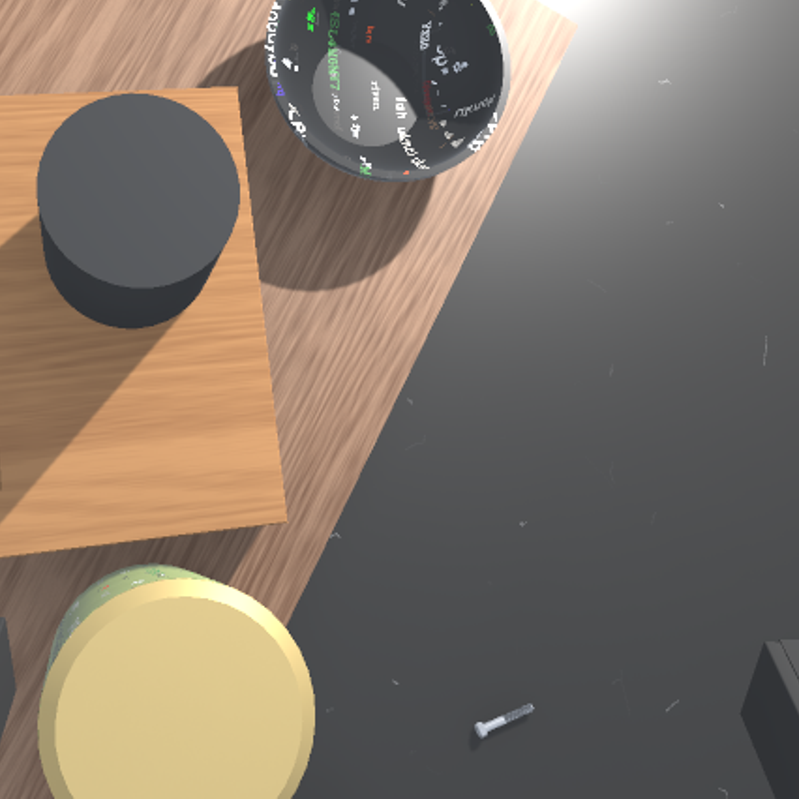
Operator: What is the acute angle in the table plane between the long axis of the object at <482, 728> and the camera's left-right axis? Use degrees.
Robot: 21
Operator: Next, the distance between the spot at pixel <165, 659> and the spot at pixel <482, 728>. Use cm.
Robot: 17.6
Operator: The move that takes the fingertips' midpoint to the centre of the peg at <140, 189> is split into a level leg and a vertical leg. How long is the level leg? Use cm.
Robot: 10.7
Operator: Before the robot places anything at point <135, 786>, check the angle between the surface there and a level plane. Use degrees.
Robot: 0
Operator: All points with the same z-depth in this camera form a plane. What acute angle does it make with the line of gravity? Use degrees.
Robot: 72
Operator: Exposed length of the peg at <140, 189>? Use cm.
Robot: 6.1
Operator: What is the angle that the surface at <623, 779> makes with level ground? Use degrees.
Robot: 0
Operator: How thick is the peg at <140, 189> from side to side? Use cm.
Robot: 5.4
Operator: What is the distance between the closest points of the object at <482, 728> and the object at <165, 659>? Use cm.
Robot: 8.7
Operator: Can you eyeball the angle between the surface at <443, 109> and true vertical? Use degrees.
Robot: 43
